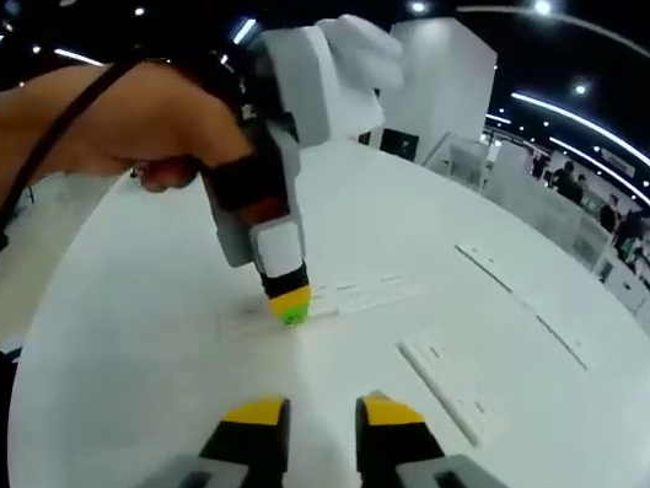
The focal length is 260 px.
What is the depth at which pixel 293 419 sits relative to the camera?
0.12 meters

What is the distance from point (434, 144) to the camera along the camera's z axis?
7.809 feet

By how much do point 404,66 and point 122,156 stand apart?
3.20 m

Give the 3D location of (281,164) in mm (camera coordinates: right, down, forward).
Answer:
(-17, -33, 102)

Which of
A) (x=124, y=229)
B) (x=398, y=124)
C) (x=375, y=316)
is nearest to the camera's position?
(x=375, y=316)

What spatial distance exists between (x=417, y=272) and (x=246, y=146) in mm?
249

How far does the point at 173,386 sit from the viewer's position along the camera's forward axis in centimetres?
12.5

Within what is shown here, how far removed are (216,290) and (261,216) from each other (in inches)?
5.15

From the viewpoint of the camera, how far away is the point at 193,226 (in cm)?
30.6

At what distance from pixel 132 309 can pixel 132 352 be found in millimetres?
48

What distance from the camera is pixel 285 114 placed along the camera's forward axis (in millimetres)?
100

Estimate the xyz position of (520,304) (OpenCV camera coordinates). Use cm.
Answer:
(26.3, 7.2, 26.9)

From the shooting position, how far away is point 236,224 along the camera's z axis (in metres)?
0.12

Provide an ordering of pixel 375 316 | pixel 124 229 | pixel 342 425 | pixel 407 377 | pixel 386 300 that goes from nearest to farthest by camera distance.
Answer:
pixel 342 425 < pixel 407 377 < pixel 375 316 < pixel 386 300 < pixel 124 229

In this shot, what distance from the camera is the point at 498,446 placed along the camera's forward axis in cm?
10.8

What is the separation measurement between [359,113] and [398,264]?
21.4 cm

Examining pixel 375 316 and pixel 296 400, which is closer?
pixel 296 400

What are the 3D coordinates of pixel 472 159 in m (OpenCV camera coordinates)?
(1.342, -0.809, 2.020)

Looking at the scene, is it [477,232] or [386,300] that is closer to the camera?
[386,300]

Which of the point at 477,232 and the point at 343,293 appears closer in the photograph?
the point at 343,293

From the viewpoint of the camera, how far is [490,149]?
198.9cm

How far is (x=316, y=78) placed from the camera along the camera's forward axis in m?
0.09
